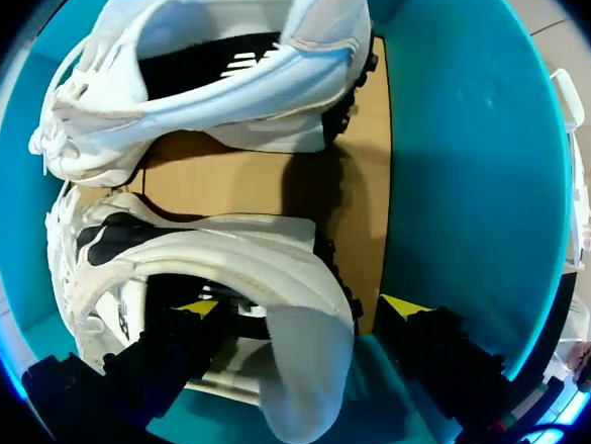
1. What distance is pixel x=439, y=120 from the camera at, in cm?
Depth: 8.9 centimetres.
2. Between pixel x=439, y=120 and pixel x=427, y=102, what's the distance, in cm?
They're about 1.8 centimetres apart.
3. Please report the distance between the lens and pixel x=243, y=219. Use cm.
14.2 centimetres or so.
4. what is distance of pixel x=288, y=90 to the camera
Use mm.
About 66 millimetres from the camera.
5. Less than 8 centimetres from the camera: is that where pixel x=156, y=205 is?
no
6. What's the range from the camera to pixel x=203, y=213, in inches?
6.1 inches from the camera.
